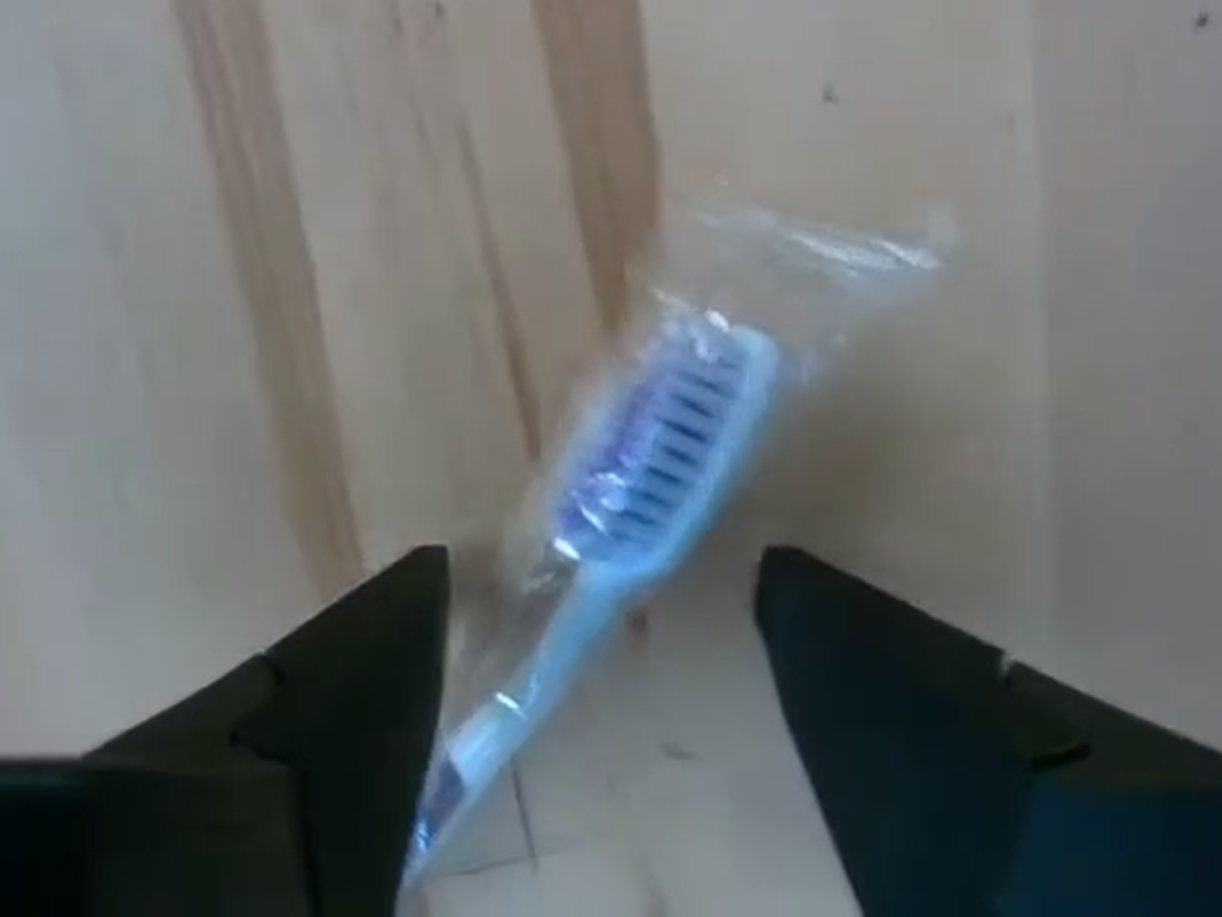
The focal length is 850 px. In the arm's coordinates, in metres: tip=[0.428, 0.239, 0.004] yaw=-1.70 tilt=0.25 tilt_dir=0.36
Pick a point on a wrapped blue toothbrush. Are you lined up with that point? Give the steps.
Wrapped blue toothbrush: at (625, 536)
Where the gripper would land: (624, 601)
Error right in the image ≈ 0.000 m
Error up in the image ≈ 0.013 m
Image right, in the arm's axes = (cos(yaw), sin(yaw)) = (cos(-1.70), sin(-1.70)) = (-0.129, -0.992)
Image up, in the arm's axes = (-sin(yaw), cos(yaw)) = (0.992, -0.129)
Move = error right * image right + error up * image up = 0.000 * (-0.129, -0.992) + 0.013 * (0.992, -0.129) = (0.013, -0.002) m
Target = tip + move = (0.428, 0.239) + (0.013, -0.002) = (0.441, 0.237) m
Length of the move = sqrt(0.013^2 + (-0.002)^2) = 0.013 m
Lined up (within 0.02 m)? 0.013 < 0.02, so yes
